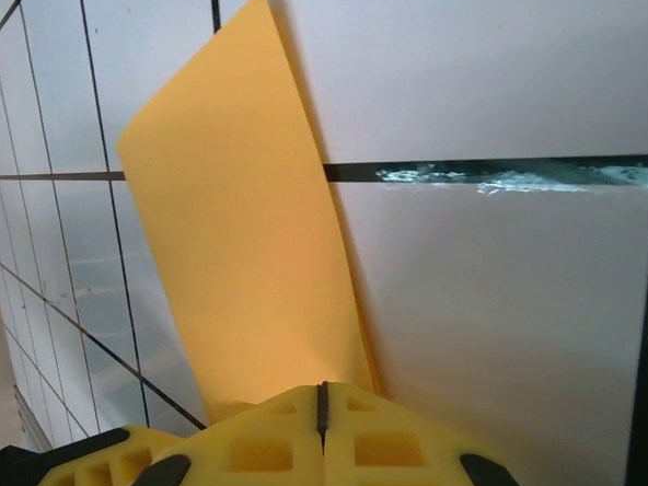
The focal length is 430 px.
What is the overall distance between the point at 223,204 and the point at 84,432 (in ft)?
1.022

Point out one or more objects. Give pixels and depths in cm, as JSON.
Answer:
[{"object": "paper", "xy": [236, 223], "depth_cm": 12.4}]

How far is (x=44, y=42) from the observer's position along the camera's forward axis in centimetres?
22.5

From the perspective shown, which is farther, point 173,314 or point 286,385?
point 173,314

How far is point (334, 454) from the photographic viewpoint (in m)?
0.063

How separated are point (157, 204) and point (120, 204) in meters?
0.046

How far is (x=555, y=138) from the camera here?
6.4 centimetres

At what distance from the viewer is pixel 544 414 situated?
72 millimetres

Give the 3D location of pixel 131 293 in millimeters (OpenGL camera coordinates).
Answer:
(-90, -24, -200)

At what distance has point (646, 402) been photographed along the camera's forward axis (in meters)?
0.062

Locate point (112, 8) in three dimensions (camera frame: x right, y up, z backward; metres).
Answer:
(-0.079, 0.088, -0.160)

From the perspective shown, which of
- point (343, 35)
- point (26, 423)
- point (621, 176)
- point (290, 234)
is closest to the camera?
point (621, 176)

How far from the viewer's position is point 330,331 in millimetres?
105

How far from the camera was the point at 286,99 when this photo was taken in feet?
0.330

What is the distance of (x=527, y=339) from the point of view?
0.072 metres

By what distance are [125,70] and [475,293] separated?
0.498 feet

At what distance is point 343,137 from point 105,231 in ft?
0.537

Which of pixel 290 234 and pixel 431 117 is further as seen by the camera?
pixel 290 234
